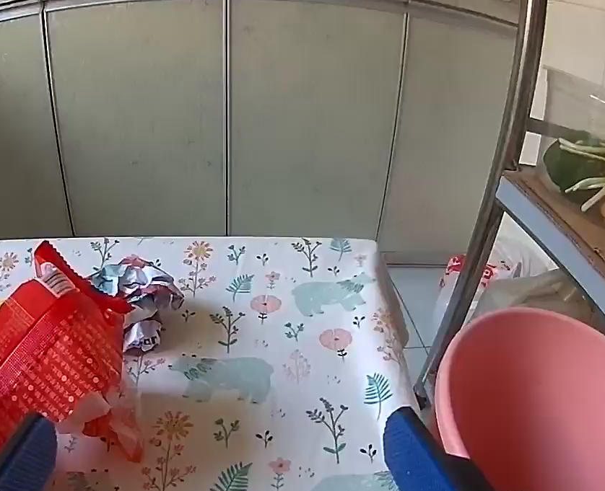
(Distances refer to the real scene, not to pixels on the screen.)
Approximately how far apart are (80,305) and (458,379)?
24.7 centimetres

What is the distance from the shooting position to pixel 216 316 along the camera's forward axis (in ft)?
1.025

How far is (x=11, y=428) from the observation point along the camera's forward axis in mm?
149

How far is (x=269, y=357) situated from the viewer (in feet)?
0.936

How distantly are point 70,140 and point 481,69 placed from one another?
0.988 m

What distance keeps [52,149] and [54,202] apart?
0.472 feet

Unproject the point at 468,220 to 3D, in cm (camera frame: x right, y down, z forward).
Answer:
(47.1, -7.8, 119.4)

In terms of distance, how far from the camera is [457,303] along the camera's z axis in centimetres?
70.4

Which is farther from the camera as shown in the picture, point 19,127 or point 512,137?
point 19,127

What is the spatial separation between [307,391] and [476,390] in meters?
0.166

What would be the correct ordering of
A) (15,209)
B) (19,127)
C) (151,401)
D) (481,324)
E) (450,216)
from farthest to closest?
(450,216) → (15,209) → (19,127) → (481,324) → (151,401)

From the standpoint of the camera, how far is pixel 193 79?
2.927 feet

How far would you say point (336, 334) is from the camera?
30.9 cm

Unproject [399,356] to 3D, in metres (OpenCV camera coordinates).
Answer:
(0.067, 0.072, 0.288)

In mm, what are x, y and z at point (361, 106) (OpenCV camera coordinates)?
(142, -319, 986)

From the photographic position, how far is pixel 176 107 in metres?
0.919

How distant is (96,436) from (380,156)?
0.956 m

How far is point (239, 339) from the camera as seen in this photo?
0.295m

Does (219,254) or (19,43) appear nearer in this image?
(219,254)

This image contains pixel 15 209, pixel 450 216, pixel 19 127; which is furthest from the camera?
pixel 450 216

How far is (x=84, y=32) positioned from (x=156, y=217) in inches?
18.97

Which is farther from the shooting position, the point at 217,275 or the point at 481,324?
the point at 217,275

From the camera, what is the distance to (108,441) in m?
0.213
